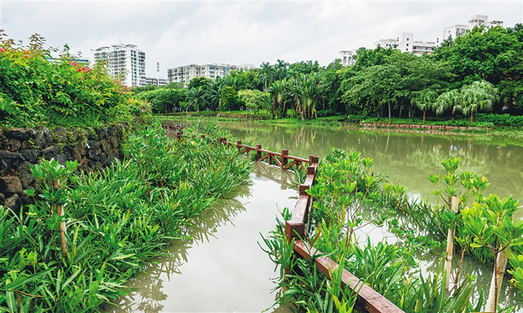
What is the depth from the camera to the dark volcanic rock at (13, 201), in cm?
300.0
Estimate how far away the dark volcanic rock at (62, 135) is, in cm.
397.4
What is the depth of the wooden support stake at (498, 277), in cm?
173.6
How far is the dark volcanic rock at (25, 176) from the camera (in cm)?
318.0
